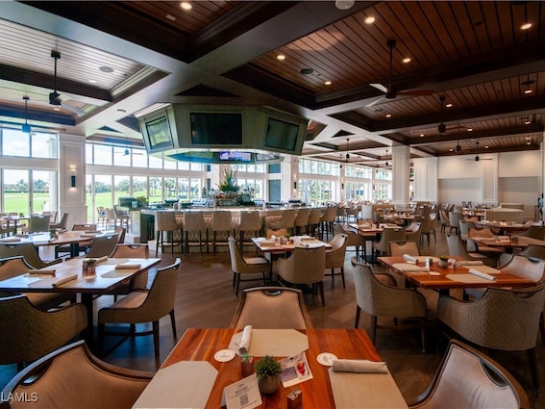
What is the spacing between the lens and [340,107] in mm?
6924

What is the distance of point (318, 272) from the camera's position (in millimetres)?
3971

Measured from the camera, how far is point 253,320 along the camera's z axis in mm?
2051

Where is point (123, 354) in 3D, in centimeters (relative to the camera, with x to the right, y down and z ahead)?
(-146, 148, 286)

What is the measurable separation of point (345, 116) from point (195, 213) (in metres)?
5.06

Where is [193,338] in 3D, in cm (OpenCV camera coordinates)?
(-46, 78, 168)

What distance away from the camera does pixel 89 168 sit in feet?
42.1

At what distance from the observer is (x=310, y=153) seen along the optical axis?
15341 millimetres

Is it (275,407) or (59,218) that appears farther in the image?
(59,218)

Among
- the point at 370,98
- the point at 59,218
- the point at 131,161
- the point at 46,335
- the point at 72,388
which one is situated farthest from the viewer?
the point at 131,161

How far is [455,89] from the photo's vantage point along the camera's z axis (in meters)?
6.57

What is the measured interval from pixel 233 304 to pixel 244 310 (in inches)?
83.4

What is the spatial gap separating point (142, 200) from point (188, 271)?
573 cm

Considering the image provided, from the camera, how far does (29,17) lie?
354 centimetres

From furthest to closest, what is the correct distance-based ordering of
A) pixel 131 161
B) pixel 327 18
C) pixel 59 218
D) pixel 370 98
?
pixel 131 161
pixel 59 218
pixel 370 98
pixel 327 18

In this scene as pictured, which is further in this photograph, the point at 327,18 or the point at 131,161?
the point at 131,161

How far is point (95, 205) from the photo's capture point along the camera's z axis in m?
13.3

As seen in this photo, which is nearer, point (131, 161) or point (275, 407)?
point (275, 407)

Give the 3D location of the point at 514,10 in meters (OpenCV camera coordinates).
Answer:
(3.17, -2.54, 3.66)

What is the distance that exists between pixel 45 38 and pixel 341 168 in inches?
754

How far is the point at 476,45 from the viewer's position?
14.9ft

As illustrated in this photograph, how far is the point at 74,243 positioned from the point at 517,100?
1062cm

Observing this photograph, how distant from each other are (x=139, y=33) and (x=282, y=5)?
2077mm
